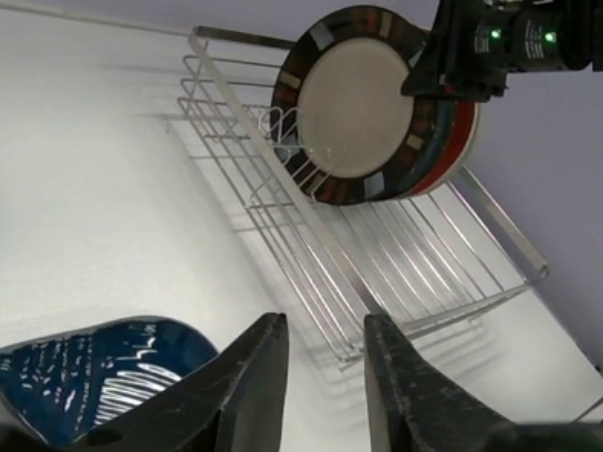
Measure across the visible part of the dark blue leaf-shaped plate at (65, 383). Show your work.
Physical size ~ 14.7 cm
Opposite edges: (6, 404), (212, 348)
Apparent size = sqrt((212 - 6)**2 + (404 - 348)**2) = 213 px
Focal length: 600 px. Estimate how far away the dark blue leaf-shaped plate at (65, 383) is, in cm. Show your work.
Distance = focal length * physical size / apparent size = 600 * 14.7 / 213 = 41.4 cm
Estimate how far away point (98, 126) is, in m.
0.616
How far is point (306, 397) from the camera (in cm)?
53.4
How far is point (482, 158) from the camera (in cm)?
96.6
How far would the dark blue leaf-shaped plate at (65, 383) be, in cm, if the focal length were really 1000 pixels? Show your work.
Distance = focal length * physical size / apparent size = 1000 * 14.7 / 213 = 69.0 cm
